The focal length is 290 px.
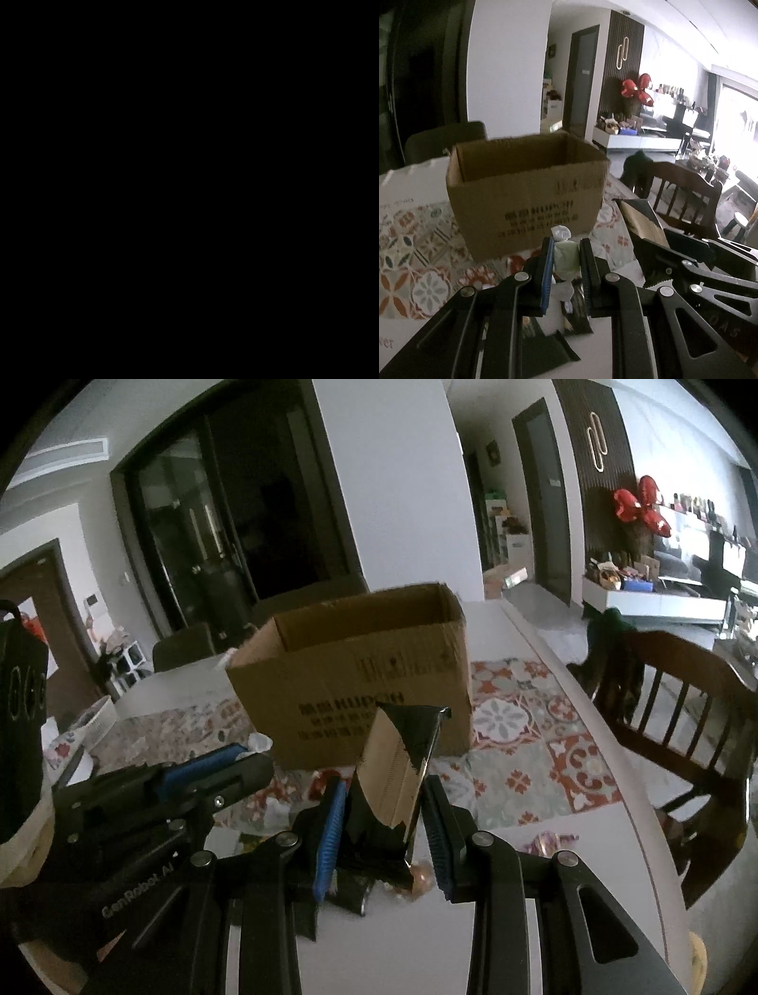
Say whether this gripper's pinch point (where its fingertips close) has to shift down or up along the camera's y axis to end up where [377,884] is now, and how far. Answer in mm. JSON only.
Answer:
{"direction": "down", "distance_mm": 113}

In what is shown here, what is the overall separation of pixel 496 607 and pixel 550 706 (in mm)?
365

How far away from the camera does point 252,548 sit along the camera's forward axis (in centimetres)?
141.3

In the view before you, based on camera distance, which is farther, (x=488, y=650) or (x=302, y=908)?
(x=488, y=650)

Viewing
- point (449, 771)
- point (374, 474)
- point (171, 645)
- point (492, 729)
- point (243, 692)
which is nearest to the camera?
point (243, 692)

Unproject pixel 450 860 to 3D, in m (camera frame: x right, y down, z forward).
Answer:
(0.018, 0.042, 0.071)

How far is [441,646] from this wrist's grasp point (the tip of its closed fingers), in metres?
0.137

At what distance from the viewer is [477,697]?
0.379 metres

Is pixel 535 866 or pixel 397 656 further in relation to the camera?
pixel 397 656

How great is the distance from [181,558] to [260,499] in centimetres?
67.2

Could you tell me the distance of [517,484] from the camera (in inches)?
97.73

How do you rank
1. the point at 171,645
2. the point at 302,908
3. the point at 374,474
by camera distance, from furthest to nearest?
the point at 374,474, the point at 171,645, the point at 302,908

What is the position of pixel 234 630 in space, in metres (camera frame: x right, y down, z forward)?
(-0.991, -0.497, 1.731)

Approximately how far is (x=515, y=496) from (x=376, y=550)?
9.304ft

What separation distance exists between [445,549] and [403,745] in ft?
4.585

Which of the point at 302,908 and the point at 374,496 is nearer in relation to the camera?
the point at 302,908

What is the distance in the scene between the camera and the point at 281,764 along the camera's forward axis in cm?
33.3

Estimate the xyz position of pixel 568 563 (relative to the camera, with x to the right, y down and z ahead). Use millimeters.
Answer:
(1803, -1383, 2188)

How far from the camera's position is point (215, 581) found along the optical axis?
1518 millimetres

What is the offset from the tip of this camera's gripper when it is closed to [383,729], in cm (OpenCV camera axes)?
(-0.1, -2.6, 0.3)

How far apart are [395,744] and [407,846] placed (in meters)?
0.046

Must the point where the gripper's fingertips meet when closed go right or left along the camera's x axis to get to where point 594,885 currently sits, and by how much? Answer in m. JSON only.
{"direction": "right", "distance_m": 0.054}

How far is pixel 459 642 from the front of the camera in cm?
22.5

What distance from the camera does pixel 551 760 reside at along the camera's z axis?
0.269 metres

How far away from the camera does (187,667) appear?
0.823 metres

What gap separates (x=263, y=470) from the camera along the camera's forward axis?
114.1 centimetres
